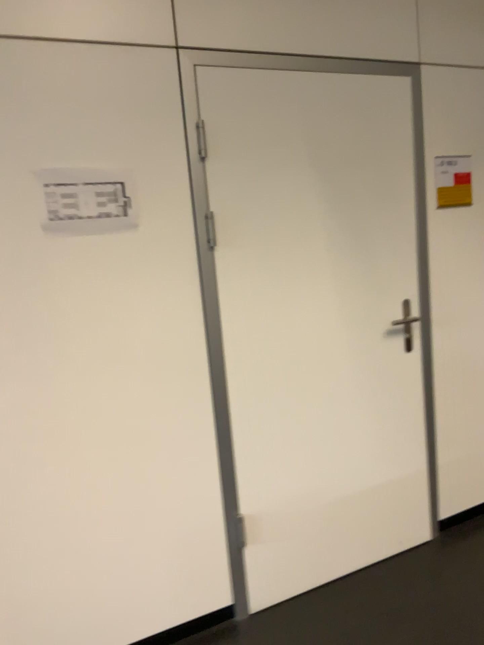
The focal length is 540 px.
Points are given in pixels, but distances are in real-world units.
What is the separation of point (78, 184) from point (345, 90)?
109 cm

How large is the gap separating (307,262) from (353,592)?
135 centimetres

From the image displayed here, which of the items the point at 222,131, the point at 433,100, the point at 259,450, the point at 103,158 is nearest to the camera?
the point at 103,158

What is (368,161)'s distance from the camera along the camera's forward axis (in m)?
2.18

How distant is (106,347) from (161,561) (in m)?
0.81

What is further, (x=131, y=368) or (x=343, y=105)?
(x=343, y=105)

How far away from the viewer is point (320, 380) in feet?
7.17

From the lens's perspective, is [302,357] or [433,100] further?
[433,100]

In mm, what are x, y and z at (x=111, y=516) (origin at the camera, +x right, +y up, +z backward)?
(-450, -668, -1852)

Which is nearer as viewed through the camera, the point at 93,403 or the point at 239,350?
the point at 93,403

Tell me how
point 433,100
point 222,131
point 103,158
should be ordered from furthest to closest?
1. point 433,100
2. point 222,131
3. point 103,158

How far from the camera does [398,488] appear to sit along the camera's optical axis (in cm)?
243

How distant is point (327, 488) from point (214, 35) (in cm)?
177

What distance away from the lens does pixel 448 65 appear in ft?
7.60

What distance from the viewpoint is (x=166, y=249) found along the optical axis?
6.06 ft

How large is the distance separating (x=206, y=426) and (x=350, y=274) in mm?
833

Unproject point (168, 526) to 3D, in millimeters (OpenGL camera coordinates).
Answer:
(-266, -739, -1949)

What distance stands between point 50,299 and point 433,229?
161cm

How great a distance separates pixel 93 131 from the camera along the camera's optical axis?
170 cm

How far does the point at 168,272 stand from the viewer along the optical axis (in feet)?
6.10

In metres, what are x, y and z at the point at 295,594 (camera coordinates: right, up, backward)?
(0.21, -1.12, -2.21)

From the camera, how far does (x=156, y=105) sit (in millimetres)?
1779

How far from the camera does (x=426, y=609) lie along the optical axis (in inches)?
81.3
